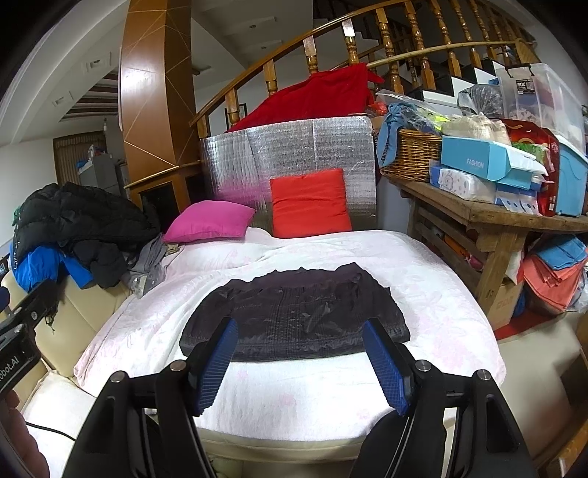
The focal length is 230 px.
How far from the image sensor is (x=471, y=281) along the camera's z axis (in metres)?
0.715

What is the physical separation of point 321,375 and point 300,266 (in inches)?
17.21

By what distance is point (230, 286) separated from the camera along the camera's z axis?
0.669 meters

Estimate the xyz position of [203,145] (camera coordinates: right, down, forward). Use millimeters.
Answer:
(-545, -655, 1102)

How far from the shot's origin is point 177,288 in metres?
0.754

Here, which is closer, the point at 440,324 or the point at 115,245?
the point at 440,324

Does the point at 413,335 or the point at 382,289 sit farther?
the point at 382,289

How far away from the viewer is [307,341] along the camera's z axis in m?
0.427

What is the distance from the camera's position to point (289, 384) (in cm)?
39.3

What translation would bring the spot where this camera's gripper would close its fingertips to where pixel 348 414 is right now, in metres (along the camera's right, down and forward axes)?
(0.090, 0.242, 0.199)

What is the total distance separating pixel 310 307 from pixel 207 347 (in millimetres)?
418

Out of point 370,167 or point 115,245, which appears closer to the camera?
point 115,245

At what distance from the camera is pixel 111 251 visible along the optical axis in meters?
0.636

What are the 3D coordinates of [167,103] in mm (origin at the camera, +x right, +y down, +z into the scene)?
(-681, -809, 820)

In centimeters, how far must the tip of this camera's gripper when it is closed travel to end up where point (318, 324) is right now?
34.1

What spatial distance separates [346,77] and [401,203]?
2.627ft

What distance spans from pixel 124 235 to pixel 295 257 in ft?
2.311

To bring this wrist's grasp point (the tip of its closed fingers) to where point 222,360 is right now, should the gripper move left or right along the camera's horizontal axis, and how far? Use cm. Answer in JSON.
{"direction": "left", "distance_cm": 3.6}

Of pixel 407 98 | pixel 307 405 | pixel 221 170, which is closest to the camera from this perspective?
pixel 307 405

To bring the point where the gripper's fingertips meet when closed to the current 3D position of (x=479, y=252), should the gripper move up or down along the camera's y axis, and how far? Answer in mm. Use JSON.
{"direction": "up", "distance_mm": 59}

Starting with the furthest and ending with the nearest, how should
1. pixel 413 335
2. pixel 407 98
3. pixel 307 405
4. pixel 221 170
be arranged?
1. pixel 221 170
2. pixel 407 98
3. pixel 413 335
4. pixel 307 405

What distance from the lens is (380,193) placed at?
1.191m

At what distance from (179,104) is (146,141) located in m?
0.285

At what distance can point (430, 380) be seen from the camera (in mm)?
64

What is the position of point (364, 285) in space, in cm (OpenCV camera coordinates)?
(16.6, 6.8, 54.5)

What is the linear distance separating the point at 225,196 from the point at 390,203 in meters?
0.972

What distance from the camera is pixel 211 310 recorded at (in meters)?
0.523
